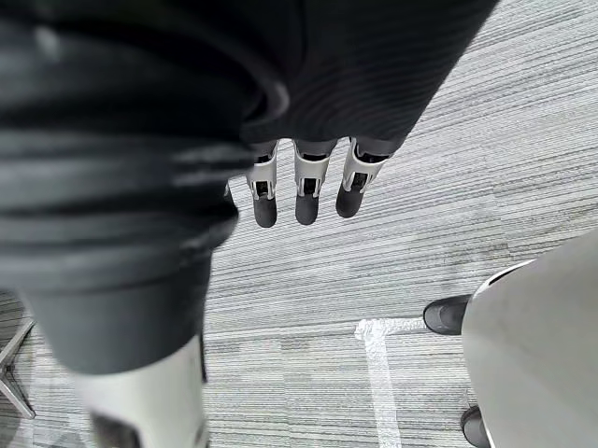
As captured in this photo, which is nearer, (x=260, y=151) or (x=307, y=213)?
(x=260, y=151)

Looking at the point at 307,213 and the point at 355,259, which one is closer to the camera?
the point at 307,213

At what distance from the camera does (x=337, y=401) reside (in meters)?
0.56

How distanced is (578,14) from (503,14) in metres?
0.12

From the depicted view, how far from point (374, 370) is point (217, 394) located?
385 millimetres

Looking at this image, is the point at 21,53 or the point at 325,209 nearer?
the point at 21,53

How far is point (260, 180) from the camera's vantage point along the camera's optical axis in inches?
5.24

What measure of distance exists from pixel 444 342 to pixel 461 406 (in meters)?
0.11

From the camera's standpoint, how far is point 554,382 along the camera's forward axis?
12.0cm

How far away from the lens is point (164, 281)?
54 mm

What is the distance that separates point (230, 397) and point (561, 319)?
2.280 feet

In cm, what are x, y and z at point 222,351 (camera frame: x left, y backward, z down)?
(16.6, -68.7, 28.4)

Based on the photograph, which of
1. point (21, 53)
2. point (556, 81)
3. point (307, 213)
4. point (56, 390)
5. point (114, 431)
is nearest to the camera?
point (21, 53)

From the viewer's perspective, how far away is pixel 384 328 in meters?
0.55

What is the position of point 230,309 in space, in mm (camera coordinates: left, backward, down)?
(149, -693, 183)

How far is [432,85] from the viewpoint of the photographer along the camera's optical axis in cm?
6.1

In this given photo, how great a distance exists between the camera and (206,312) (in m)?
0.72

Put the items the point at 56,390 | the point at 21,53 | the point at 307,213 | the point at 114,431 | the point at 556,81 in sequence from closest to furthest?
1. the point at 21,53
2. the point at 114,431
3. the point at 307,213
4. the point at 556,81
5. the point at 56,390

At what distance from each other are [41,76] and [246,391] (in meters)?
0.73

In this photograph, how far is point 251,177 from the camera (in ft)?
0.41

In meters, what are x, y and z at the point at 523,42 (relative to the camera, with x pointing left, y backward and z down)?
(-0.425, -0.504, -0.352)

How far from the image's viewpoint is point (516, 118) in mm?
496

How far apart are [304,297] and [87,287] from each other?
589 millimetres
